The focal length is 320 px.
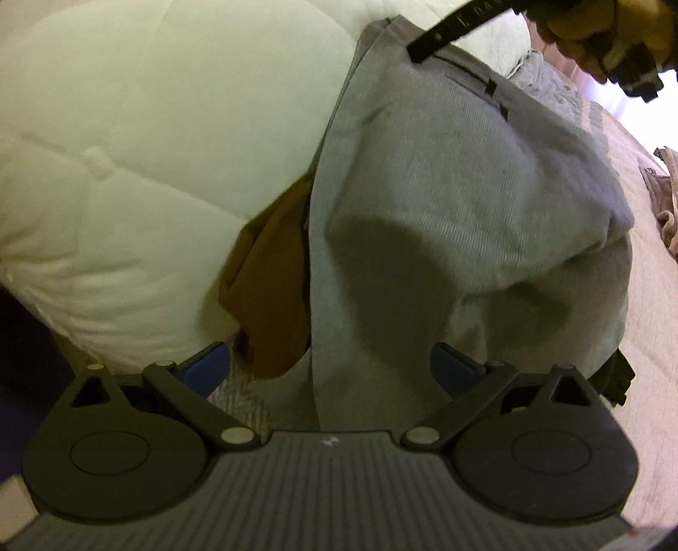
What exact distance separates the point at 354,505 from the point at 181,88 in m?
0.18

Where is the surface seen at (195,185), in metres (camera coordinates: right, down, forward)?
(-0.078, -0.052, 0.161)

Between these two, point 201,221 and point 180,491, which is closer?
point 180,491

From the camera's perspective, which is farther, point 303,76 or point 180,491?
point 303,76

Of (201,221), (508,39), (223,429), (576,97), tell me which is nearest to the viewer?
(223,429)

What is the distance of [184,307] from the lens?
0.643 ft

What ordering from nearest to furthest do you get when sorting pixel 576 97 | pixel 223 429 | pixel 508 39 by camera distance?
pixel 223 429 < pixel 508 39 < pixel 576 97

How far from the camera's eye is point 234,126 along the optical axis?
161mm

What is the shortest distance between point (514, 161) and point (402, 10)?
0.668ft

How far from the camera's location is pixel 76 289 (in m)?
0.15

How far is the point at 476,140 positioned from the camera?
178mm

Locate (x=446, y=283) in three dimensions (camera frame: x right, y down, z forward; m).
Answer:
(0.057, 0.003, 0.161)

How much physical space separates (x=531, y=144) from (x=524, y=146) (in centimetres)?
1.8

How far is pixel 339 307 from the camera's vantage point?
0.20 metres

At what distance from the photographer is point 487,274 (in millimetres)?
155

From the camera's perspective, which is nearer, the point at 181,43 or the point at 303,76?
the point at 181,43

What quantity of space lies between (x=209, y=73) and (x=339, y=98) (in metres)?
0.10

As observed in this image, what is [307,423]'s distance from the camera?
22.4cm

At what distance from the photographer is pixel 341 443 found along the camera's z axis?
0.06 m

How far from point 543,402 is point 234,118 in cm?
18.9

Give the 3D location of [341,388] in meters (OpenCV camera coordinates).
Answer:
(0.003, 0.073, 0.206)

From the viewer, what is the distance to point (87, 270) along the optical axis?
0.474 ft

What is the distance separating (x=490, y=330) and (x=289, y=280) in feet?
0.44
